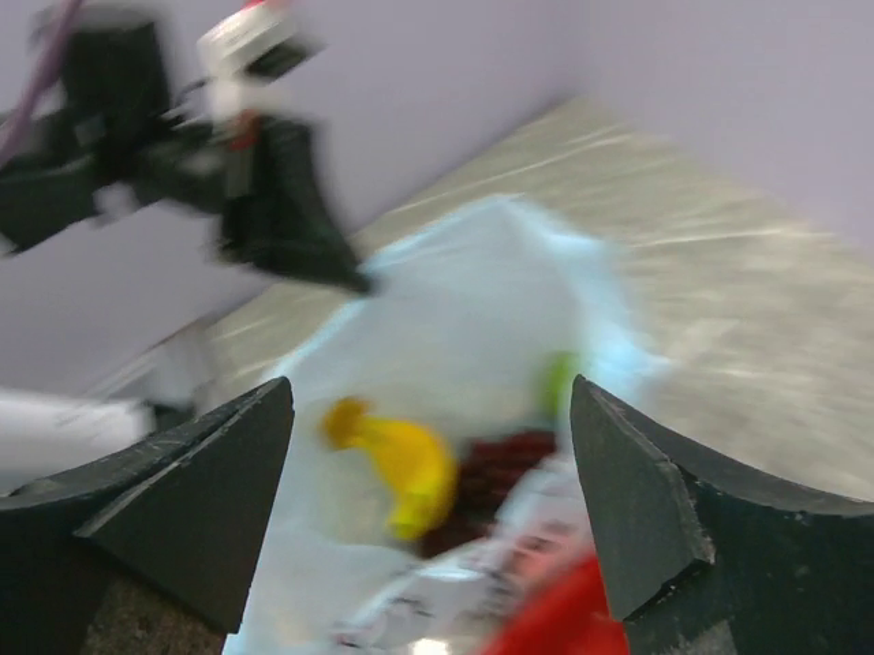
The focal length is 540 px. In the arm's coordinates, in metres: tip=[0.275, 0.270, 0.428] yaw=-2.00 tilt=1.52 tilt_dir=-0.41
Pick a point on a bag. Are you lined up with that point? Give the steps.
Bag: at (496, 289)
Going straight down, the gripper lands at: (568, 609)
Error right in the picture: about -0.009 m
Error up in the picture: about 0.182 m
Picture right, in the arm's axes = (cos(yaw), sin(yaw)) = (cos(-2.00), sin(-2.00)) = (-0.416, -0.909)
Picture up, in the arm's axes = (-sin(yaw), cos(yaw)) = (0.909, -0.416)
Move = error right * picture right + error up * picture up = -0.009 * (-0.416, -0.909) + 0.182 * (0.909, -0.416) = (0.169, -0.068) m
New position = tip + move = (0.275, 0.270) + (0.169, -0.068) = (0.444, 0.202) m
Distance to move = sqrt(0.169^2 + (-0.068)^2) = 0.182 m
Lined up (within 0.02 m)? 0.182 >= 0.02, so no
